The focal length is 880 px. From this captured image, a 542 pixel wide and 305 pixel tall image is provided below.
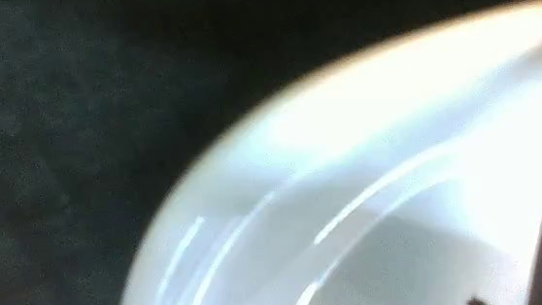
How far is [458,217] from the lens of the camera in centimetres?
14.1

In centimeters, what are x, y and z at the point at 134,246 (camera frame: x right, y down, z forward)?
(-2.2, 1.5, 14.1)

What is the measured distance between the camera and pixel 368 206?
0.458ft

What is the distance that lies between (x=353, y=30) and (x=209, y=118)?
0.025m

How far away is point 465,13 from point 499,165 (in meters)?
0.024

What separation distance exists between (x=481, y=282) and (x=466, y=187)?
0.017 meters

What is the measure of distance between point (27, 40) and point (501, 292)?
0.085 m

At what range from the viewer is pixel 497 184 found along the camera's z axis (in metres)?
0.139

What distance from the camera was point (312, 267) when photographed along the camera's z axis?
14.4cm

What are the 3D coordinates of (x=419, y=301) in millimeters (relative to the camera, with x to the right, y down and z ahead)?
(24, 25, 147)

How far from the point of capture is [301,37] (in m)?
0.129

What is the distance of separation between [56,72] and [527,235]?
0.255 feet

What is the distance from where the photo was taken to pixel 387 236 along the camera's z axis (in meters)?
0.142

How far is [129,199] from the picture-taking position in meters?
0.138

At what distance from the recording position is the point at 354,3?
5.03 inches

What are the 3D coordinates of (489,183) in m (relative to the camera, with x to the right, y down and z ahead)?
(0.033, 0.005, 0.139)

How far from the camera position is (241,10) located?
0.127m

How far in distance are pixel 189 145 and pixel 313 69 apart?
0.022 metres
